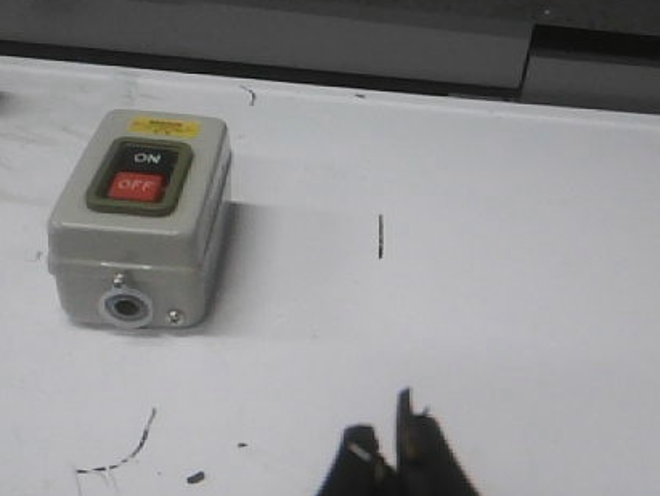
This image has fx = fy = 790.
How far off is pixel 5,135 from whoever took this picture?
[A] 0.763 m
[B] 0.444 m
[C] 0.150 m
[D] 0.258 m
[B] 0.444 m
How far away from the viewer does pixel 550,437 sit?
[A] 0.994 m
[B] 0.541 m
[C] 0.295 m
[C] 0.295 m
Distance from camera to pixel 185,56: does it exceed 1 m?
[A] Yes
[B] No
[B] No
